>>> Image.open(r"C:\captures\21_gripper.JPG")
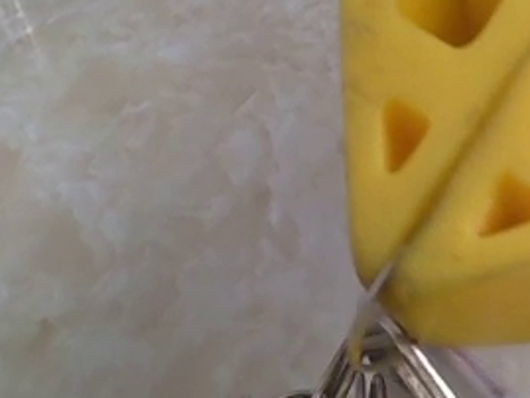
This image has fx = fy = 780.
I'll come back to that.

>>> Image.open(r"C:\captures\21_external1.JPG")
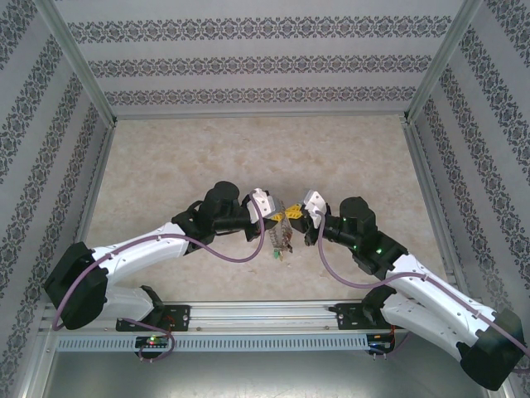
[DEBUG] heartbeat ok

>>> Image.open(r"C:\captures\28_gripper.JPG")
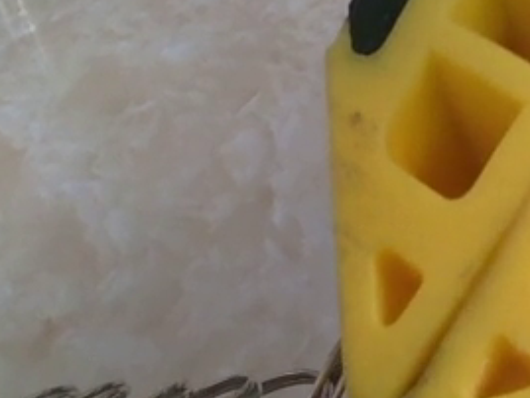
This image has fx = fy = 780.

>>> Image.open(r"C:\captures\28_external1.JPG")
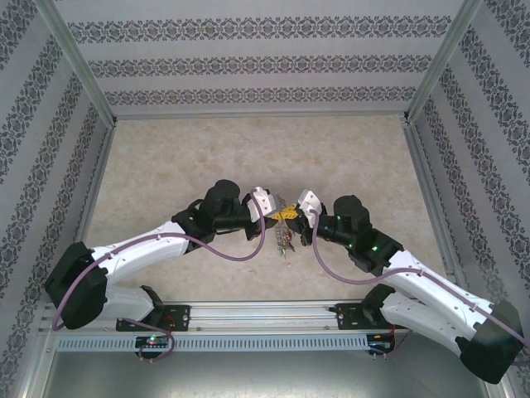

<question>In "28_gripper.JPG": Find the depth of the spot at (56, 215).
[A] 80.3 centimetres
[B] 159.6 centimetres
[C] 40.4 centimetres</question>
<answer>[C]</answer>
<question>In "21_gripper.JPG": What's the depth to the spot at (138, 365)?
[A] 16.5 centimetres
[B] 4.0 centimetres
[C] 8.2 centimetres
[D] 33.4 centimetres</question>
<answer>[D]</answer>
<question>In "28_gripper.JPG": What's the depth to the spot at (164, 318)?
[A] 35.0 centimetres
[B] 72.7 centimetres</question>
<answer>[A]</answer>
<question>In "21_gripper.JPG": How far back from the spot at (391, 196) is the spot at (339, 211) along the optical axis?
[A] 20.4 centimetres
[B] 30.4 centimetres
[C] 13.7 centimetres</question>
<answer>[B]</answer>
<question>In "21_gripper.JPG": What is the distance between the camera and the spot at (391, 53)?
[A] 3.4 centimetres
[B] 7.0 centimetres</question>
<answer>[B]</answer>
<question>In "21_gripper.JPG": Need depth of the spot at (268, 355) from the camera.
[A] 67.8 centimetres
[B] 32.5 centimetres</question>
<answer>[B]</answer>
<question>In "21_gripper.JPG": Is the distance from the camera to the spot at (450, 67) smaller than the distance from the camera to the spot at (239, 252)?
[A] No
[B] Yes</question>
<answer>[B]</answer>
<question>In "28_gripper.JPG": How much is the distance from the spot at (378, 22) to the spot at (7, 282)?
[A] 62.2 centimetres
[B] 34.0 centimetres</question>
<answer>[B]</answer>
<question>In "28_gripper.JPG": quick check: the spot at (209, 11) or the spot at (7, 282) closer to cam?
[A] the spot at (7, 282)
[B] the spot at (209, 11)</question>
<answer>[A]</answer>
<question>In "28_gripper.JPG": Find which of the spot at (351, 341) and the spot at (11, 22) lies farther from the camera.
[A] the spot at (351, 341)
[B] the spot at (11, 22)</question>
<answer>[B]</answer>
